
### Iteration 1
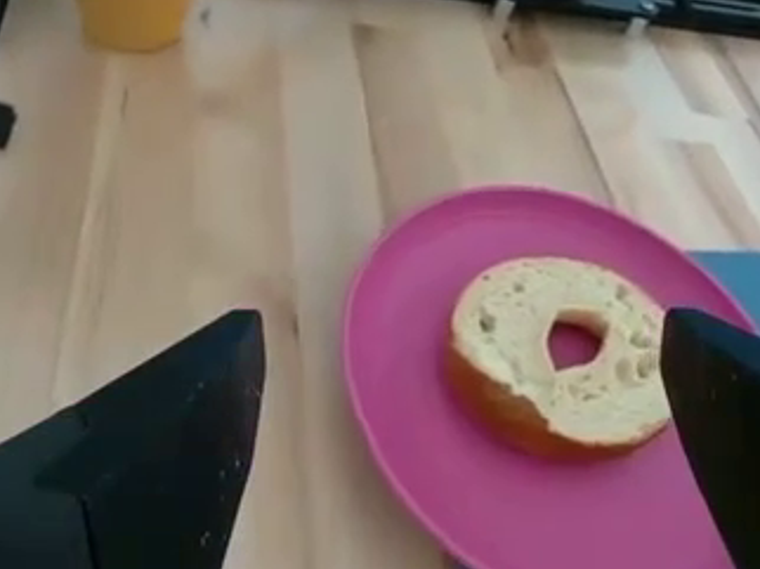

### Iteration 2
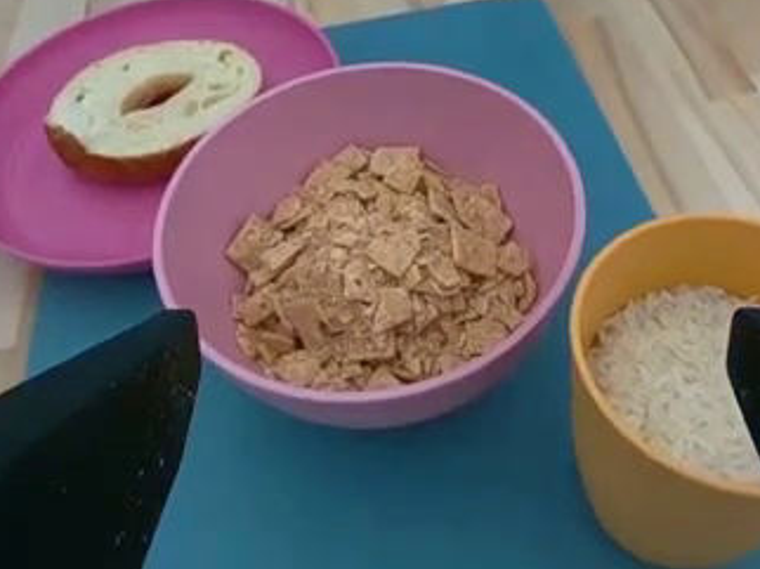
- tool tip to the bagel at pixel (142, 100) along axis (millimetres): 292
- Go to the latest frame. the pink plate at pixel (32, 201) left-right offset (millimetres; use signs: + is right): -191
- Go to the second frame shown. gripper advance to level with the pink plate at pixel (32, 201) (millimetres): 254
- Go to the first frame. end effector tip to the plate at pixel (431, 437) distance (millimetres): 195
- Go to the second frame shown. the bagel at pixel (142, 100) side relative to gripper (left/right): left
